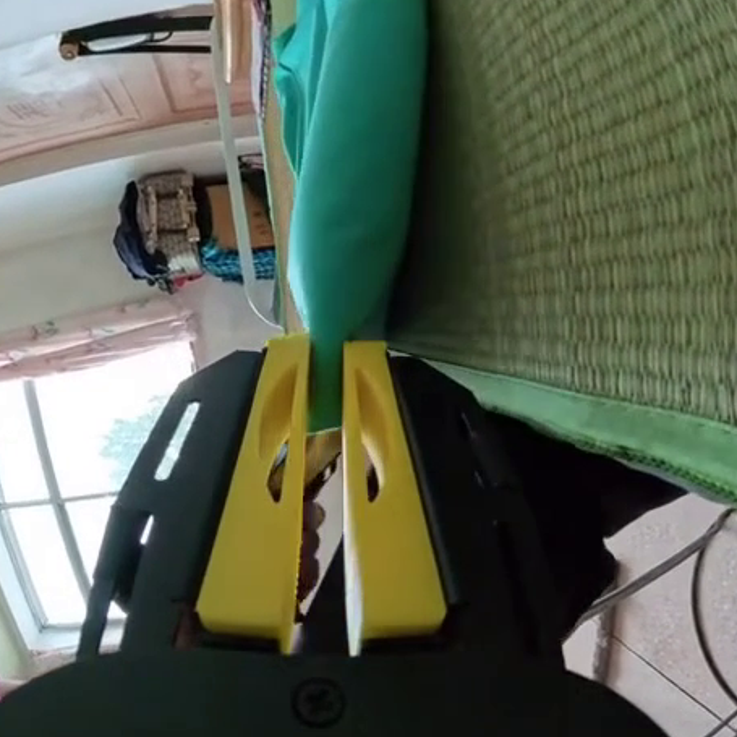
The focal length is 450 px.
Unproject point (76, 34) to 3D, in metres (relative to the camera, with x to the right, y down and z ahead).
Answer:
(-1.040, -1.223, 1.158)

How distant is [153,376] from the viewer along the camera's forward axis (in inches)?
150.34

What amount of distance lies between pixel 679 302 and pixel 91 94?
8.232ft

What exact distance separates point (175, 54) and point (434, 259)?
6.813ft

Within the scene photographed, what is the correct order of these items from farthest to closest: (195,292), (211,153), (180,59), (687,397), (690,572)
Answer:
(195,292)
(211,153)
(180,59)
(690,572)
(687,397)

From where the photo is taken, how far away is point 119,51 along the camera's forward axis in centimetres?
130.3

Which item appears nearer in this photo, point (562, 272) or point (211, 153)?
point (562, 272)

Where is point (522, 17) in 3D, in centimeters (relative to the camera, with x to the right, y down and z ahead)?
(6.8, -14.3, 14.9)

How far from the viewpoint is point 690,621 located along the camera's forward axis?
780mm

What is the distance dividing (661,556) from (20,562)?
5547 millimetres

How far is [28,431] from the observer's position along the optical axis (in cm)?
366.0

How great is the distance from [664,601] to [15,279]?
4.614 meters

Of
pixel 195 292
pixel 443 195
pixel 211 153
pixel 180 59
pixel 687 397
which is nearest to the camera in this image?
pixel 687 397

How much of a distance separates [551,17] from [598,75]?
0.036 metres

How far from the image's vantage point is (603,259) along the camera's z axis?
0.145 meters

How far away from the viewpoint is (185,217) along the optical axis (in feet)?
8.832

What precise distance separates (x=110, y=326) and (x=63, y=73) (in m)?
2.333

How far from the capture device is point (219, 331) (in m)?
3.768

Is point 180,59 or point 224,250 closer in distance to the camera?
point 180,59

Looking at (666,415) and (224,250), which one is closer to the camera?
(666,415)

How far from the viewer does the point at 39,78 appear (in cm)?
140.3

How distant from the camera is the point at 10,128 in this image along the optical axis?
5.590 ft

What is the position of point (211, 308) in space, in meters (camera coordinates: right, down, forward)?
(-1.344, -0.513, 3.713)
